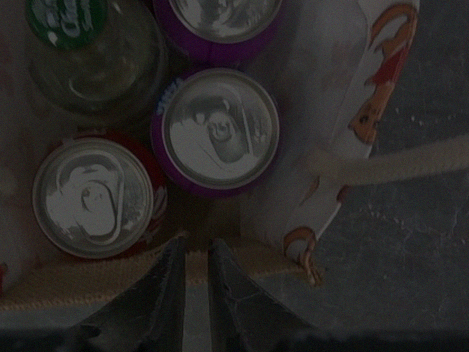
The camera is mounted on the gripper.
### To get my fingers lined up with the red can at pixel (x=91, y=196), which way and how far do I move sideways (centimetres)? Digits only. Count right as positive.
-4.8

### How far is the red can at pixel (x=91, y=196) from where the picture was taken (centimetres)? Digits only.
20.0

